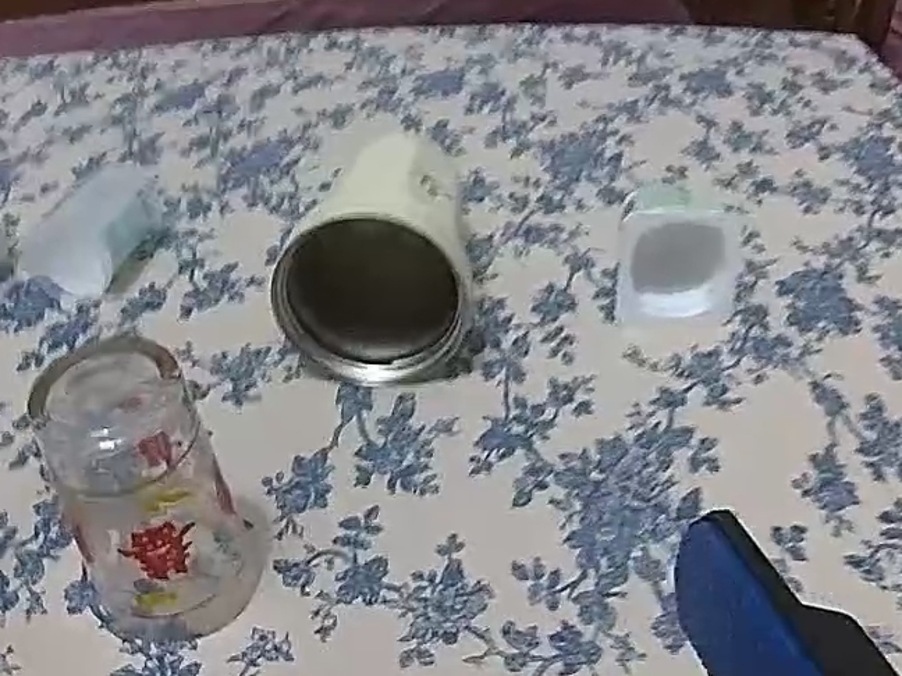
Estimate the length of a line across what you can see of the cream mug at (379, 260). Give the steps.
Actual size ~ 9.0 cm
Edge pixels: (273, 271), (466, 251)
Size in pixels = sqrt((466 - 273)**2 + (271 - 251)**2) = 194 px
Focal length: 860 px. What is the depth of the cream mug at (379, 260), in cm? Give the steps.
Depth = focal length * actual size / size in pixels = 860 * 9.0 / 194 = 39.9 cm
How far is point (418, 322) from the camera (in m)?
0.411
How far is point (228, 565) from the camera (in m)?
0.302
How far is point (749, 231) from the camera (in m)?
0.480
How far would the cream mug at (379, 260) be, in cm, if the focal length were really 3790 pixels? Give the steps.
Depth = focal length * actual size / size in pixels = 3790 * 9.0 / 194 = 175.8 cm
